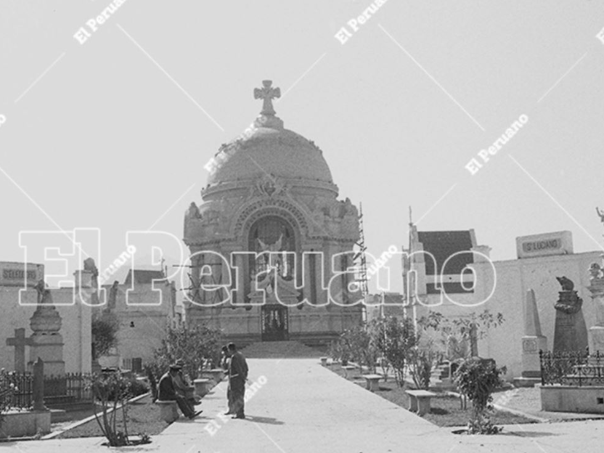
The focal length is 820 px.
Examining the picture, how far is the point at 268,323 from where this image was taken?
5973 centimetres

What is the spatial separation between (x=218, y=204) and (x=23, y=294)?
35.9 meters

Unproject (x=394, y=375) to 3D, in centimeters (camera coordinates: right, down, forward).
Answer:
(365, 593, 3319)

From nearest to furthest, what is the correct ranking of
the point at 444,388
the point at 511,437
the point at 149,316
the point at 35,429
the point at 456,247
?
the point at 511,437
the point at 35,429
the point at 444,388
the point at 149,316
the point at 456,247

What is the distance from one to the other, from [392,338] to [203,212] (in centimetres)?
4077

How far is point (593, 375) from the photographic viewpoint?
62.6 feet

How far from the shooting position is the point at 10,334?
31.2m

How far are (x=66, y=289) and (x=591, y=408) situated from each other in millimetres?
21264

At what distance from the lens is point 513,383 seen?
28244 millimetres

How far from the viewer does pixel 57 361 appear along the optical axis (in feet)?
93.6

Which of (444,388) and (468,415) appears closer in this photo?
(468,415)

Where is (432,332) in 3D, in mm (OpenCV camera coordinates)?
(6681, 5421, 42740)

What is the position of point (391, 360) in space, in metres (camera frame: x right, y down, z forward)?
(2.96, 4.47, 27.85)

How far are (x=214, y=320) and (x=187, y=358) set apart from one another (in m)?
30.8

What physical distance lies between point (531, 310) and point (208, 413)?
14682 millimetres

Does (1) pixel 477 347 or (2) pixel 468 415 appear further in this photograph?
(1) pixel 477 347

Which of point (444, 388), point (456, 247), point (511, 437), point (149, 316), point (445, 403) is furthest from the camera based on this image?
point (456, 247)

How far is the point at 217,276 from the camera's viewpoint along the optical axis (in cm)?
6432

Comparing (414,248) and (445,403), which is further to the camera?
(414,248)

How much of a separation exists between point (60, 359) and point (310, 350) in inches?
1042

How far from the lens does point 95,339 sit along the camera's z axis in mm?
41303

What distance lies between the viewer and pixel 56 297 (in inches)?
1259

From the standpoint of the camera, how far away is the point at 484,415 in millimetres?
15540
